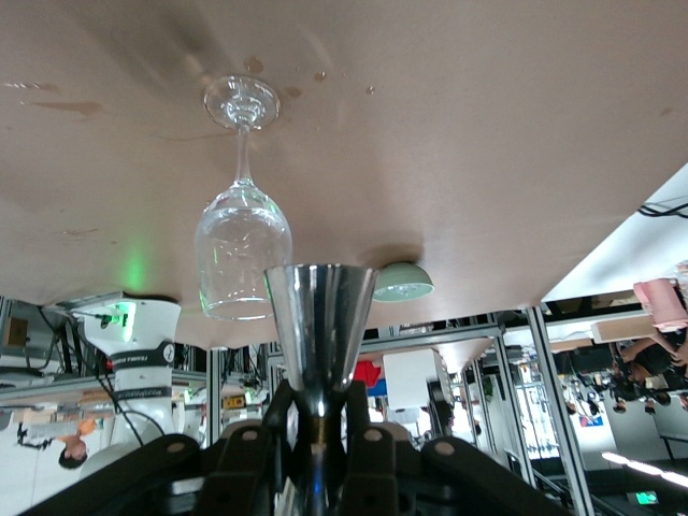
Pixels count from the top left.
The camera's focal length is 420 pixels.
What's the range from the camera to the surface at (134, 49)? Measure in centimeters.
about 31.7 centimetres
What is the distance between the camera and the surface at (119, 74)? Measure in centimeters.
about 33.7 centimetres
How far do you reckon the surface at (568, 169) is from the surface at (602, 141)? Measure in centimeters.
about 6.1 centimetres
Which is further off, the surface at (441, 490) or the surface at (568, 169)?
the surface at (568, 169)
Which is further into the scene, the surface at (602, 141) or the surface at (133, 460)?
the surface at (602, 141)
